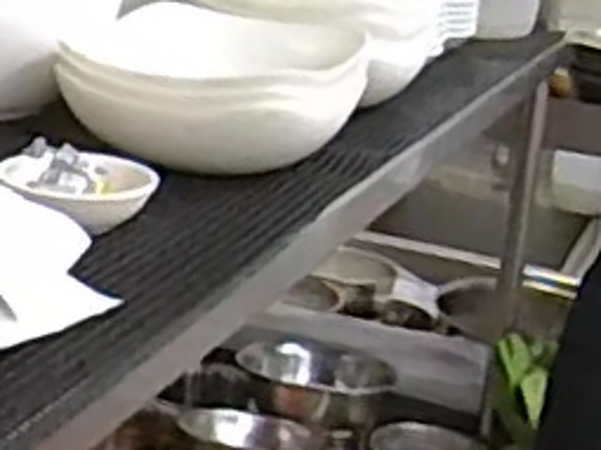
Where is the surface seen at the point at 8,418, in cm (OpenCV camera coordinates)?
(-9.2, 6.1, 41.9)

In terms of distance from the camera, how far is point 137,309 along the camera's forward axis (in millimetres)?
519

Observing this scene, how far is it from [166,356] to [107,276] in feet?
0.166

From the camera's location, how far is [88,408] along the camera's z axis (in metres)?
0.443

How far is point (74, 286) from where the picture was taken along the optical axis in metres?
0.517

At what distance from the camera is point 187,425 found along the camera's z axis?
1317 millimetres

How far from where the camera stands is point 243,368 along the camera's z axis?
148.3cm

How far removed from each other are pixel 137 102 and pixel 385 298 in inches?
41.64

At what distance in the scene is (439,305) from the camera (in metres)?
1.611

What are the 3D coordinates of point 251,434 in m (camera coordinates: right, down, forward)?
(-0.050, 0.205, 1.332)

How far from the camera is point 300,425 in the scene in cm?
136.2

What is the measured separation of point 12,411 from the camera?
42.2 centimetres

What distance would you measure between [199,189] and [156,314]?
0.171 metres

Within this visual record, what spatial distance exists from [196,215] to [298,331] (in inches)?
35.12

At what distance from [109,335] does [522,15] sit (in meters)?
0.829

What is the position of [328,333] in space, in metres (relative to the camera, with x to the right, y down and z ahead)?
(0.030, 0.120, 1.518)

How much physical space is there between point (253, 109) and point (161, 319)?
178 mm

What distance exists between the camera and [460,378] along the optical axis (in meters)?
1.395

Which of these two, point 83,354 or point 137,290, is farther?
point 137,290
